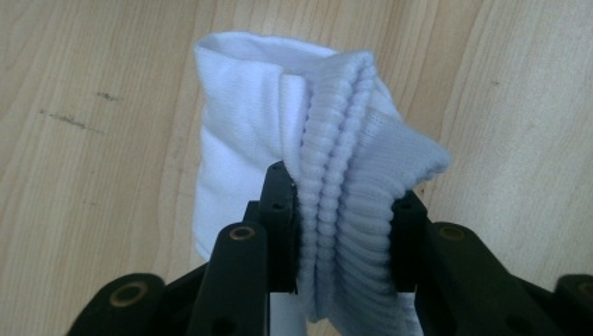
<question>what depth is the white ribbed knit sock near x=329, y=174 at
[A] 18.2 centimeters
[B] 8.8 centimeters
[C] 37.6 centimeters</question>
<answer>[B] 8.8 centimeters</answer>
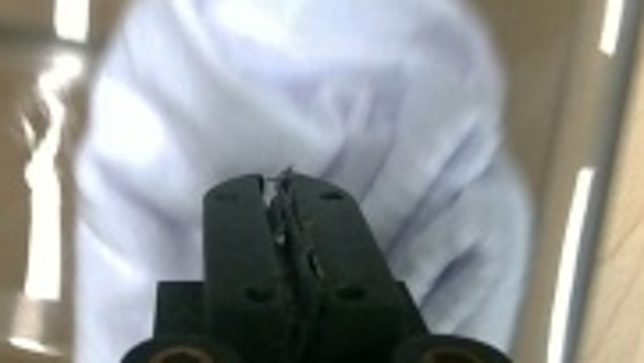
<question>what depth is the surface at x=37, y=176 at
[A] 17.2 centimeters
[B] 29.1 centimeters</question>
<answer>[A] 17.2 centimeters</answer>
